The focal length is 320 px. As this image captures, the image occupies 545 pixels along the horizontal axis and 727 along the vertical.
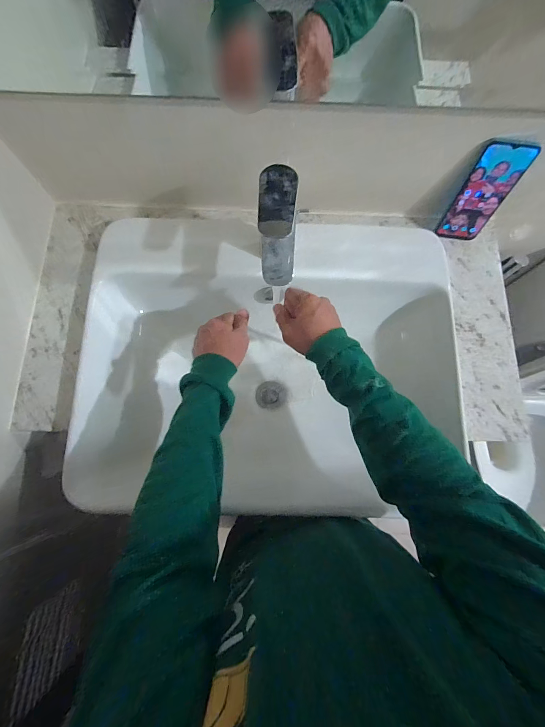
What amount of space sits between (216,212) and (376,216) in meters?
0.294

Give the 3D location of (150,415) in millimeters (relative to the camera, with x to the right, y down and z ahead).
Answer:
(-207, 88, 547)

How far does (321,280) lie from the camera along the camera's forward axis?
54.7 centimetres

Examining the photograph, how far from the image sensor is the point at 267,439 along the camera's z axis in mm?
576

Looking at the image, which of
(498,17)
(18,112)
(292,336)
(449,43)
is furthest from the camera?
(449,43)

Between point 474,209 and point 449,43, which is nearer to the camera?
point 474,209

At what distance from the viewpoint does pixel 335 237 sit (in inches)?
21.03

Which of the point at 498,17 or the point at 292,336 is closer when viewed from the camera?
the point at 292,336

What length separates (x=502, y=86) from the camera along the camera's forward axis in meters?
1.585

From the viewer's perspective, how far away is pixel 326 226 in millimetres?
526

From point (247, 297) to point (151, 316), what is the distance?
0.170m

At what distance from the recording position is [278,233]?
0.370 m

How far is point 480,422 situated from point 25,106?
81.7cm

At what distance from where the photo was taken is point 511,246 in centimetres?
68.9

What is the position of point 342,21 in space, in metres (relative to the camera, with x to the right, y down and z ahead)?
(0.119, -0.579, 0.545)

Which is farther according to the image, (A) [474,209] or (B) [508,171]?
(A) [474,209]

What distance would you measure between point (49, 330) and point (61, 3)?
59.0 cm

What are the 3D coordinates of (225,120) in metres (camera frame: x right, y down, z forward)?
(-0.074, -0.385, 0.509)

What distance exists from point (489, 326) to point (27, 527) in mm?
854

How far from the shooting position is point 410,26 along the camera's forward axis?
0.666 m

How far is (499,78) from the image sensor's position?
5.143ft

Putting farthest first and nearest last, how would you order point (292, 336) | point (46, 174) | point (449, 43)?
point (449, 43)
point (46, 174)
point (292, 336)

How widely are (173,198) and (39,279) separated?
0.876 feet
